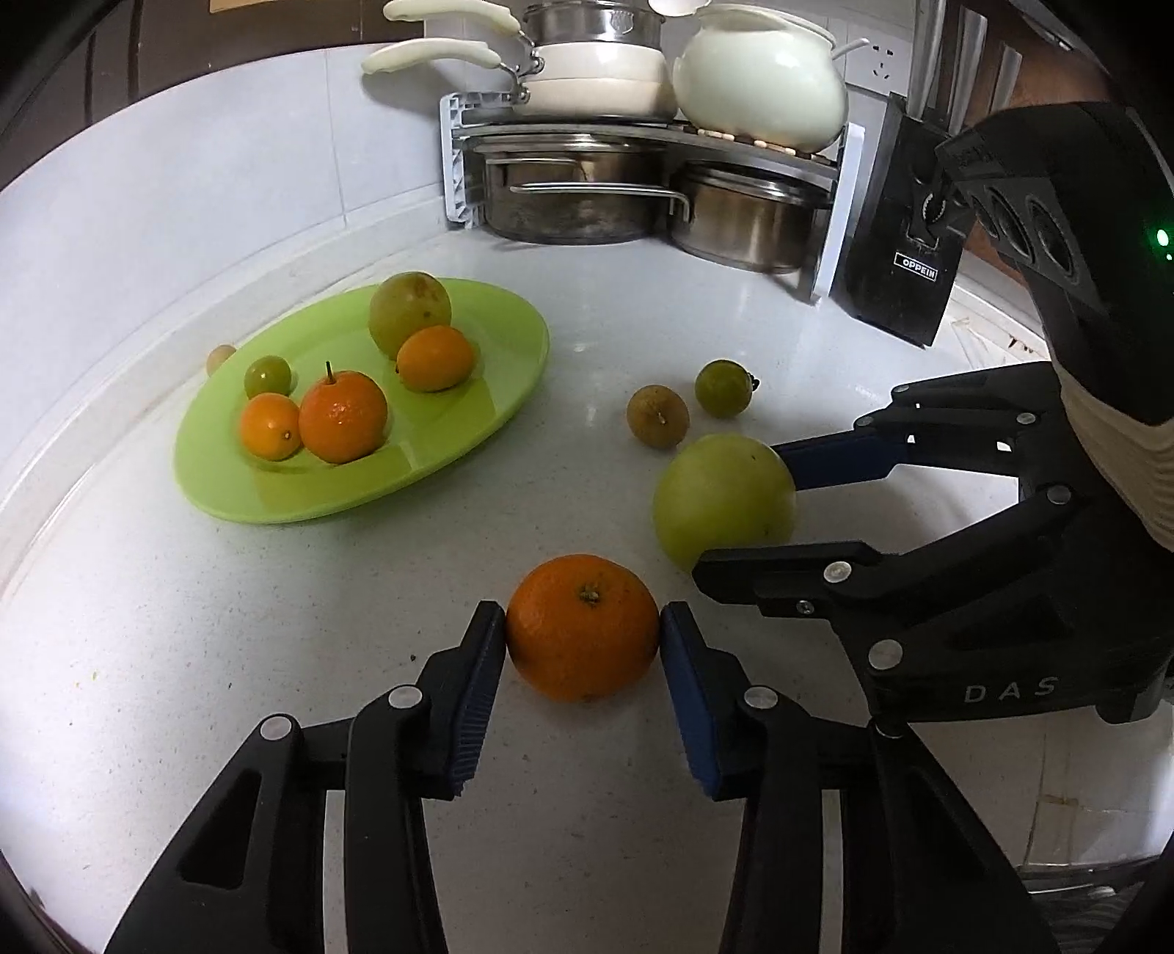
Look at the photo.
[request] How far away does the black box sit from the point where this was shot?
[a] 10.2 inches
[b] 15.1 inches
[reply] a
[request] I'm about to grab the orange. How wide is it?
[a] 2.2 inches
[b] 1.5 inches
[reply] b
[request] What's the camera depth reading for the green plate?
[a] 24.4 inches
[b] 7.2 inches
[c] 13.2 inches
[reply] b
